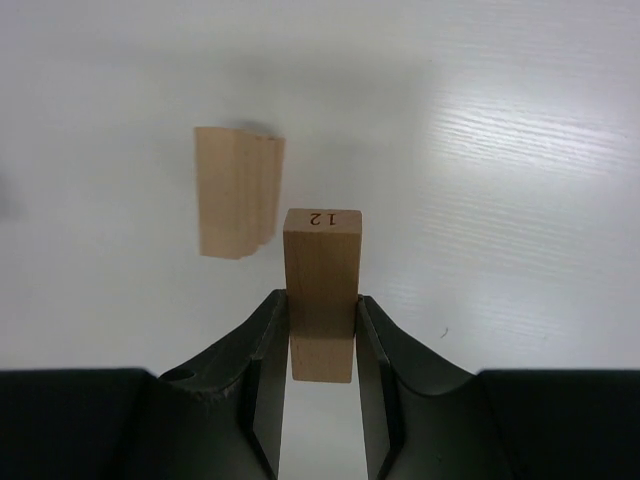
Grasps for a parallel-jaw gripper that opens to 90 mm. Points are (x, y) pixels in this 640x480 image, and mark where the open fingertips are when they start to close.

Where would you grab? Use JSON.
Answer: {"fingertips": [[192, 182], [283, 203]]}

